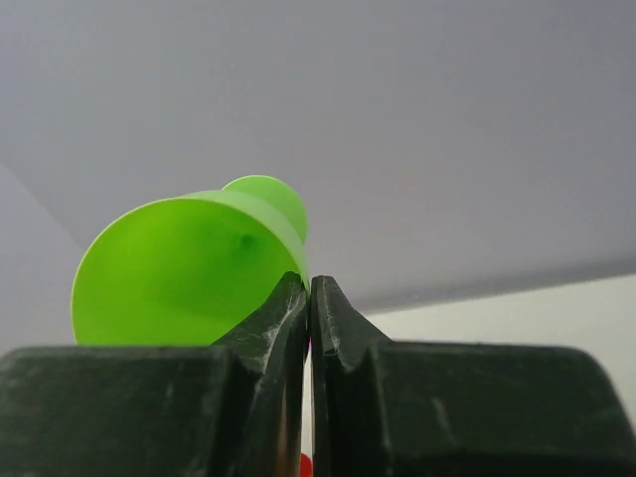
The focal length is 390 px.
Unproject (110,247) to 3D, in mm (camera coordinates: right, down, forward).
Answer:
(-72, 4, 136)

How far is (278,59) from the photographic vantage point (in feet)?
1.886

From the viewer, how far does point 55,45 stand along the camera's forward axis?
2.072ft

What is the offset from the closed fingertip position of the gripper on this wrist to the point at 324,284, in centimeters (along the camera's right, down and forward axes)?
(0.6, -0.2, -1.9)

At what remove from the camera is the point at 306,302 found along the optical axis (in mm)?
117

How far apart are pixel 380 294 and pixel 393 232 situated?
173 millimetres

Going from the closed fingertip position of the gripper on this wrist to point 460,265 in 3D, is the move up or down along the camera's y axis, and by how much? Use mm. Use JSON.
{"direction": "down", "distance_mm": 39}

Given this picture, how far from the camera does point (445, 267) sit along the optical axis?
0.756 metres

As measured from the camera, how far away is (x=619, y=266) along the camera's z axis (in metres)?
0.671

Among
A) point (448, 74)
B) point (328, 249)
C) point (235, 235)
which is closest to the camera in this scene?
point (235, 235)

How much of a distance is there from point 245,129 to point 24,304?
600 millimetres

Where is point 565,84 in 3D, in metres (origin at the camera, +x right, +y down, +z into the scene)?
(0.340, -0.204, 0.523)

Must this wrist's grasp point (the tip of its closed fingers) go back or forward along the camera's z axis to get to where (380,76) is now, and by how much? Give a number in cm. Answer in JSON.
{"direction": "forward", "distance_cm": 41.5}

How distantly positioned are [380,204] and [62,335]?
74.9 cm

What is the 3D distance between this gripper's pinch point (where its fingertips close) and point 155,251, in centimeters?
6.2

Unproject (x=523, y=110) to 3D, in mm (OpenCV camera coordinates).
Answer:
(298, -179, 554)

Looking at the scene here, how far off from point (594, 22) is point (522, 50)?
0.264ft

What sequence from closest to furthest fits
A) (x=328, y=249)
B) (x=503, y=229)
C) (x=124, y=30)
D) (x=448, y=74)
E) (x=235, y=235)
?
(x=235, y=235) → (x=448, y=74) → (x=124, y=30) → (x=503, y=229) → (x=328, y=249)

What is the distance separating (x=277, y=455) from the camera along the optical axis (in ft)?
0.210

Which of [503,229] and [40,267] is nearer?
[503,229]

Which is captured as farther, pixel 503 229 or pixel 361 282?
pixel 361 282

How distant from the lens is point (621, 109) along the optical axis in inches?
20.75

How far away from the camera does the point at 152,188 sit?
783mm

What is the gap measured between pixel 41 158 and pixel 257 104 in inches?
19.76

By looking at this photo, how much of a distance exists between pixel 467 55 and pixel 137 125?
21.84 inches

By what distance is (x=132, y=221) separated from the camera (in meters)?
0.140
